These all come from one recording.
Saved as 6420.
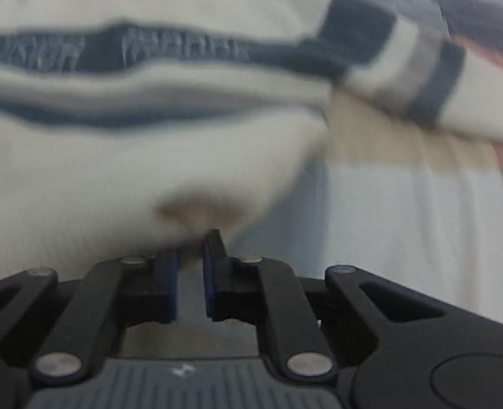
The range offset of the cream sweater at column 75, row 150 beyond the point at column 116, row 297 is 24.0 cm.
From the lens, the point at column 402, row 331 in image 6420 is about 7.1 cm away.
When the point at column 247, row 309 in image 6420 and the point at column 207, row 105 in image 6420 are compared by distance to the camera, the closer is the point at column 247, row 309 in image 6420.
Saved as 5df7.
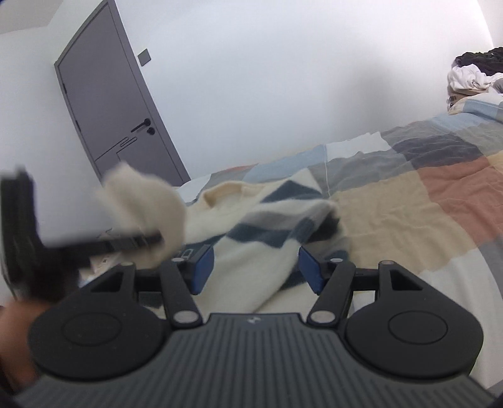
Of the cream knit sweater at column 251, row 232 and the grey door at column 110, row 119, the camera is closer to the cream knit sweater.
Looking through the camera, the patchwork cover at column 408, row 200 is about 31.9 cm away.
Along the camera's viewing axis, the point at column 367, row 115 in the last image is 101.5 cm out.
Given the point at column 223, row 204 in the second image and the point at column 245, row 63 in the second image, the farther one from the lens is the point at column 245, row 63 in the second image.
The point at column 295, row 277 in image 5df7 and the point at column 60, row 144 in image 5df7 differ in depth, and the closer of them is the point at column 295, row 277 in image 5df7.
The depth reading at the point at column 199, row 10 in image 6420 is 46.7 cm.
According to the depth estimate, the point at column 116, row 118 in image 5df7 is 139.0 cm from the camera.
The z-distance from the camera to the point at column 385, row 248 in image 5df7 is 26.7 cm.
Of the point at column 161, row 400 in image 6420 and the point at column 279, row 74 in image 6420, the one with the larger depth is the point at column 279, row 74 in image 6420.
